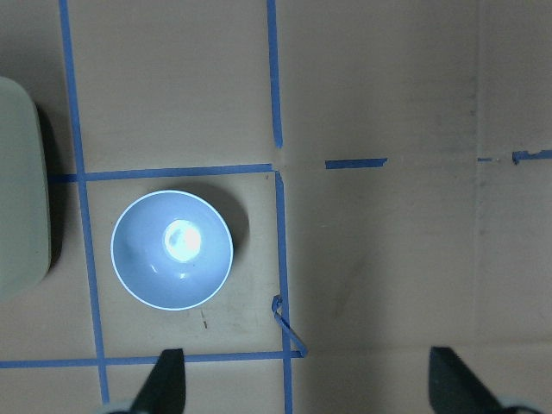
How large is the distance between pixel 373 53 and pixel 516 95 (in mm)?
172

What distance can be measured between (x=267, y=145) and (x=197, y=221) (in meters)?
0.123

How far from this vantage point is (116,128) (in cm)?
47.1

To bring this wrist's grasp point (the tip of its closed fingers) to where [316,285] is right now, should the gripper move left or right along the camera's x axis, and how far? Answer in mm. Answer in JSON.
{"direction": "right", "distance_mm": 35}

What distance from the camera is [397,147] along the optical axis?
469 millimetres

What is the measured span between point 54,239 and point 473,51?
21.35 inches

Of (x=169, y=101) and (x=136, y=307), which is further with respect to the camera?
(x=136, y=307)

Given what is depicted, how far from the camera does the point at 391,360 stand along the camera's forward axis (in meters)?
0.506

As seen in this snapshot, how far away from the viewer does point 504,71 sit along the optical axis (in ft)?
1.497

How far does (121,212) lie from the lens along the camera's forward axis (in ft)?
1.597

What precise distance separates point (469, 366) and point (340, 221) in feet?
0.821

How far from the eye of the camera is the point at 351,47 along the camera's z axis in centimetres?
45.5

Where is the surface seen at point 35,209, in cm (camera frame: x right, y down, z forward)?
(-27.6, 0.1, 45.5)

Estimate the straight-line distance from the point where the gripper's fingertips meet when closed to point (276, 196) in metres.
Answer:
0.329

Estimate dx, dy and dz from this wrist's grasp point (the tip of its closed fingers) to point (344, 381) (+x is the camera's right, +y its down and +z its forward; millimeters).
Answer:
(72, 163, 350)

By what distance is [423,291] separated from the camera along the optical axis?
493 mm

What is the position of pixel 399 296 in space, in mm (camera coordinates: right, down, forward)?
(150, 108, 494)

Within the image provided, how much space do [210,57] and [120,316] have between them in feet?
1.099

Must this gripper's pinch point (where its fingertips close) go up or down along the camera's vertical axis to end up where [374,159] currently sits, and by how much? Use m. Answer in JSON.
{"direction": "up", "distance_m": 0.116}

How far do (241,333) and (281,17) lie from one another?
38.1 centimetres

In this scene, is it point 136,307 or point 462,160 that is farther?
point 136,307

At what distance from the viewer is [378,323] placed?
19.65 inches

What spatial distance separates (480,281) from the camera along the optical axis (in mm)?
490

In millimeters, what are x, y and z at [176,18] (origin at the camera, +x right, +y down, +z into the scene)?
(-116, -216, 453)

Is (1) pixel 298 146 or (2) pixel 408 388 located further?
(2) pixel 408 388
